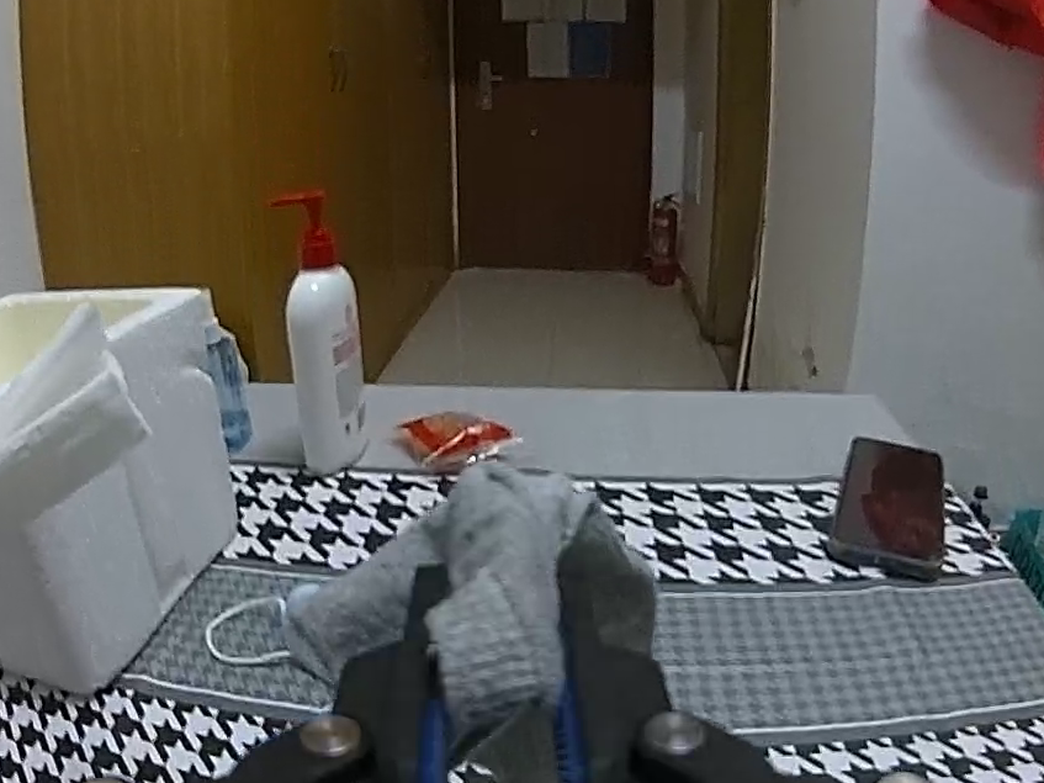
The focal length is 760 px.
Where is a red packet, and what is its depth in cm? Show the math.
Location: (452, 434)
Edge pixels: (405, 449), (513, 432)
Apparent span = sqrt((513 - 405)^2 + (449 - 432)^2) = 109 px
Real span: about 8.3 cm
Distance from the camera = focal length * real span / apparent span = 760 * 8.3 / 109 = 57.9 cm
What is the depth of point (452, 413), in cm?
58.5
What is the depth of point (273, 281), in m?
1.758
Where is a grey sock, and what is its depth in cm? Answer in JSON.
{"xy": [517, 578], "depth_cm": 9.9}
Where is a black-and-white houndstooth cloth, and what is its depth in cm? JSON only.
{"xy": [853, 725], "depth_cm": 30.6}
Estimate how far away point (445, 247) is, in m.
3.857
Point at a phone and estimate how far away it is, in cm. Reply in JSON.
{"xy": [890, 504], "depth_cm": 46.1}
